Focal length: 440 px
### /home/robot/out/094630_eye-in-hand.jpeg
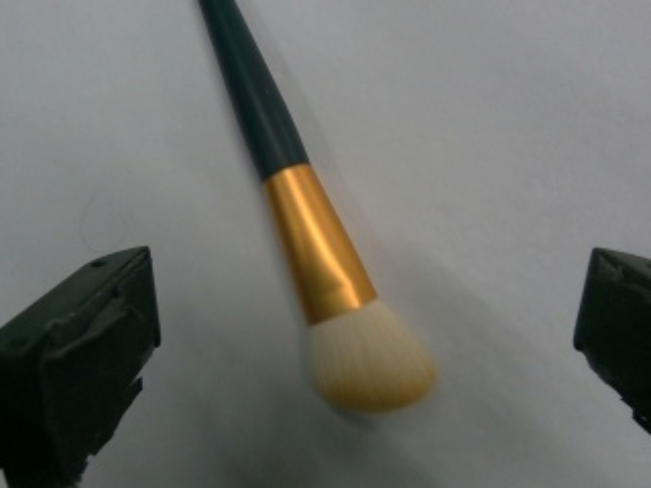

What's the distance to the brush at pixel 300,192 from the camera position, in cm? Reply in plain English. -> The distance between the lens and the brush at pixel 300,192 is 13.3 centimeters.
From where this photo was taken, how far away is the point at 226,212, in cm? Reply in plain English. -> The point at 226,212 is at a depth of 15.0 centimeters.
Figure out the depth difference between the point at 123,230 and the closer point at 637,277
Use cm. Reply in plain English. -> Compared with the point at 637,277, the point at 123,230 is farther from the lens by 7.6 centimeters.
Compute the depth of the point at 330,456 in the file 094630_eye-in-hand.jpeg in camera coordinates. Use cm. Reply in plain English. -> Measured from the camera, the point at 330,456 in the file 094630_eye-in-hand.jpeg is 14.2 centimeters away.
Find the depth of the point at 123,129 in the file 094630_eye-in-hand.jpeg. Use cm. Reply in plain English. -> The range from the camera to the point at 123,129 in the file 094630_eye-in-hand.jpeg is 15.4 centimeters.
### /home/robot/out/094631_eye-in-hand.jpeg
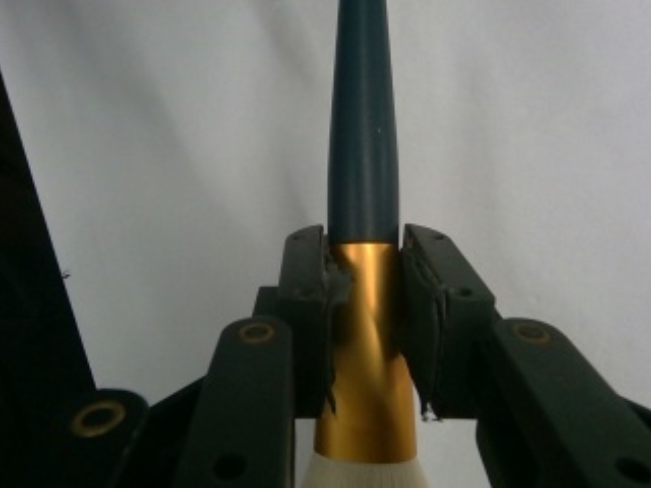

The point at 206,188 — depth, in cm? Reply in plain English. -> The point at 206,188 lies at roughly 18.2 centimeters from the camera.
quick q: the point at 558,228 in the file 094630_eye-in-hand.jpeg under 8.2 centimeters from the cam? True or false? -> false
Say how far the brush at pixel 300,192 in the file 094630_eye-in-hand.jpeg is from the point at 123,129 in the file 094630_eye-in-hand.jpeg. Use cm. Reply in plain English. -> The straight-line distance between the brush at pixel 300,192 in the file 094630_eye-in-hand.jpeg and the point at 123,129 in the file 094630_eye-in-hand.jpeg is 7.1 centimeters.
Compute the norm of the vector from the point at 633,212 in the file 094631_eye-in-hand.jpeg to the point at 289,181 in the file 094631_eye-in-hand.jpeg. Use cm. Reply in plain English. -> The 3D distance between the point at 633,212 in the file 094631_eye-in-hand.jpeg and the point at 289,181 in the file 094631_eye-in-hand.jpeg comes to 13.6 centimeters.
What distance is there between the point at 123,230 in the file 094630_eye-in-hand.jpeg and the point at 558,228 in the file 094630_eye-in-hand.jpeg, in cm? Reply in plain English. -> The direct distance between the point at 123,230 in the file 094630_eye-in-hand.jpeg and the point at 558,228 in the file 094630_eye-in-hand.jpeg works out to 14.5 centimeters.
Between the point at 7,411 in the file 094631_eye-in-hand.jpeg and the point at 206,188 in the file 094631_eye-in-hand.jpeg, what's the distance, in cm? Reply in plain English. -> Measured point to point, the point at 7,411 in the file 094631_eye-in-hand.jpeg and the point at 206,188 in the file 094631_eye-in-hand.jpeg are 14.2 centimeters apart.
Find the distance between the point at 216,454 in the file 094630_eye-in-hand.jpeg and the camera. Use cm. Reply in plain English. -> The camera sees the point at 216,454 in the file 094630_eye-in-hand.jpeg at a depth of 14.4 centimeters.
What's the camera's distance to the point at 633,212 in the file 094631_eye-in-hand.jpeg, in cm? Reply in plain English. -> The estimated depth of the point at 633,212 in the file 094631_eye-in-hand.jpeg from the camera is 17.2 centimeters.
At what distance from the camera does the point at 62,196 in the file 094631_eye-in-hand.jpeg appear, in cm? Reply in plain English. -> The point at 62,196 in the file 094631_eye-in-hand.jpeg sits 18.4 centimeters from the camera.
